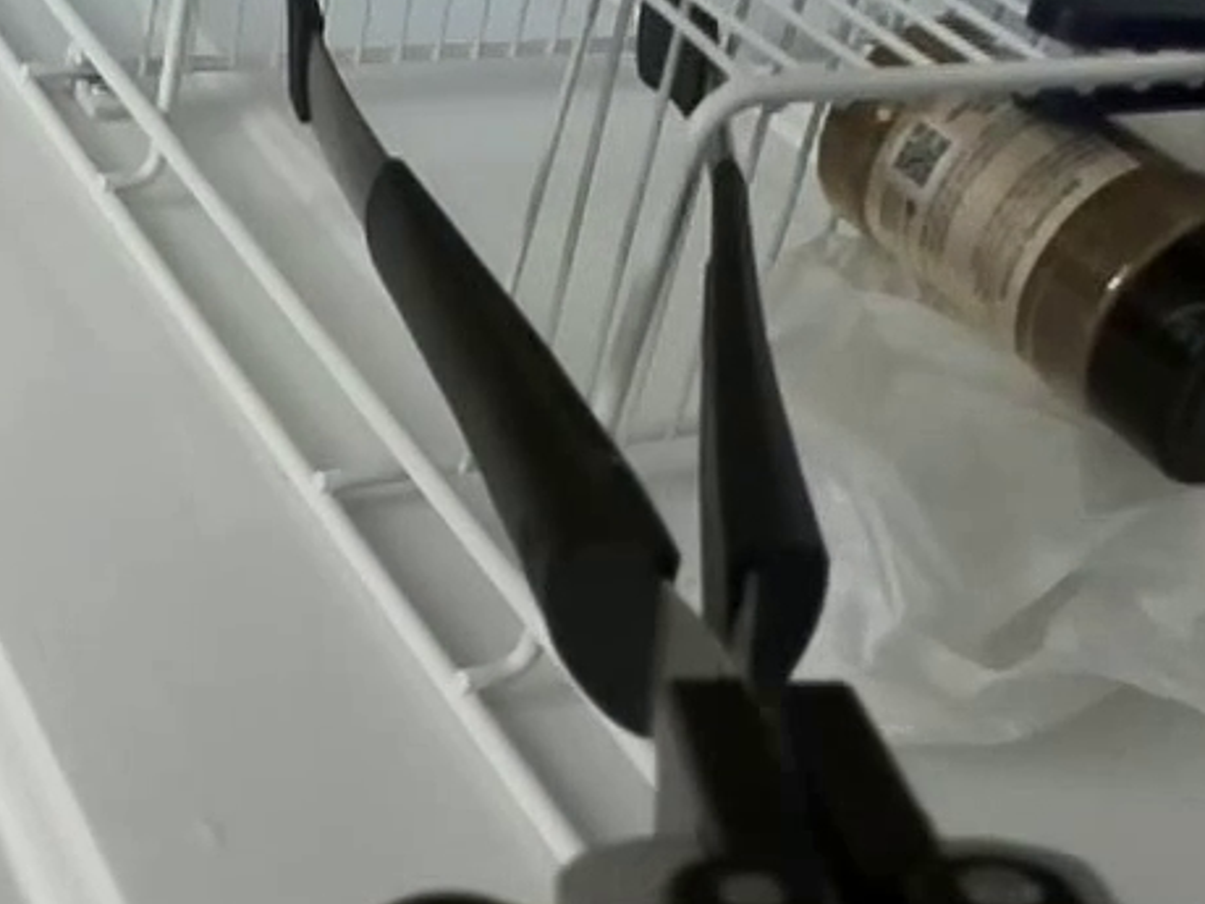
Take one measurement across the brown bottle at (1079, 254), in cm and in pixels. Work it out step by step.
Physical size ≈ 4.2 cm
Edge pixels: (1014, 353), (1151, 149)
Size in pixels = √((1151 − 1014)² + (353 − 149)²) = 246 px
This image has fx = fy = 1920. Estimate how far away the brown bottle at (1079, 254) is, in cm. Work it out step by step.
Depth = focal length × physical size ÷ size in pixels = 1920 × 4.2 ÷ 246 = 32.8 cm
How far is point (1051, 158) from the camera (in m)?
0.34
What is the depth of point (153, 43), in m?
0.56
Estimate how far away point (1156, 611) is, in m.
0.35
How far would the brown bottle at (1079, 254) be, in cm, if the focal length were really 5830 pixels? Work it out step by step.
Depth = focal length × physical size ÷ size in pixels = 5830 × 4.2 ÷ 246 = 99.5 cm
